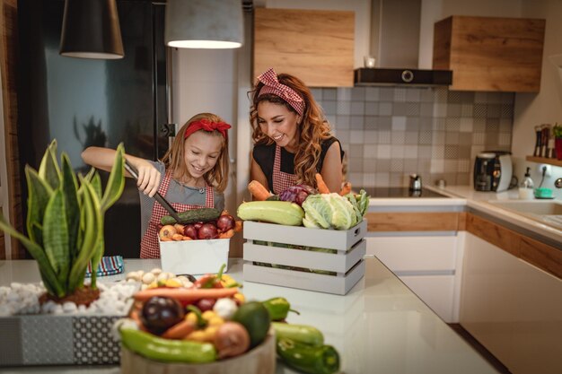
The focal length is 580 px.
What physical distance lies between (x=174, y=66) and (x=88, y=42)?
2121 mm

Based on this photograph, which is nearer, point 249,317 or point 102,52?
point 249,317

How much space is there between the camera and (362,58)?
3.90 meters

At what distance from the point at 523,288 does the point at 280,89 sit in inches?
67.1

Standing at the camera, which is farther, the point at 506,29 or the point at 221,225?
the point at 506,29

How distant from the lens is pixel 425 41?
3912 millimetres

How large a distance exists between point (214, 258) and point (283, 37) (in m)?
2.05

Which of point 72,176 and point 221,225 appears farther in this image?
point 221,225

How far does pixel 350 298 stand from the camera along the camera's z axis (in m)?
1.62

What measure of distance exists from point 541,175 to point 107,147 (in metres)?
2.66

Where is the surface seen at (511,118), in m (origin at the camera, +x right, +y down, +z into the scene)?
(1.63, -0.48, 4.09)

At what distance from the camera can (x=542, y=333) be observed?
9.29ft

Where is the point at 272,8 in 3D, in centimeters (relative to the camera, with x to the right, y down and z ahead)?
(-5, -106, 345)

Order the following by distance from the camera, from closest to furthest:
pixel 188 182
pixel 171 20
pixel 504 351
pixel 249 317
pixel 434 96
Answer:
pixel 249 317 < pixel 171 20 < pixel 188 182 < pixel 504 351 < pixel 434 96

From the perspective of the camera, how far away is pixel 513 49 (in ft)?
12.0

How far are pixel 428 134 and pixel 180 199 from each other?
233cm

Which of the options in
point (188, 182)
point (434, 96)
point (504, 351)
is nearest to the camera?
point (188, 182)

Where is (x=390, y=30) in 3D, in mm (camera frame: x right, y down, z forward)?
(708, -1011, 3732)

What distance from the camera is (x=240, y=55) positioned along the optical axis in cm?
366

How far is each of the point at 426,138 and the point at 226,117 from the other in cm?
141

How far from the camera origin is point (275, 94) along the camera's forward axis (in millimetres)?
2246

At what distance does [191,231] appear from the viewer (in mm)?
1704

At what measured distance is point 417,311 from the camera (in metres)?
1.52
